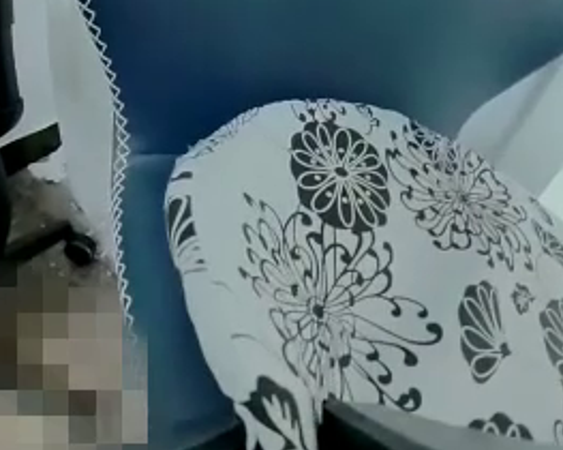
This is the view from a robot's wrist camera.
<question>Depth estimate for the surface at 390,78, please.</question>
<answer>About 255 mm from the camera.</answer>
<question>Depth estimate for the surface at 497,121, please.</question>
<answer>About 426 mm from the camera.</answer>
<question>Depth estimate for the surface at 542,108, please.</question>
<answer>About 380 mm from the camera.</answer>
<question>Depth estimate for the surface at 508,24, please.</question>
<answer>About 243 mm from the camera.</answer>
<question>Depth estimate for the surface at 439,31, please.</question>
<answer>About 236 mm from the camera.</answer>
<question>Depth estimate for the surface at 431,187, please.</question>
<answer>About 235 mm from the camera.</answer>
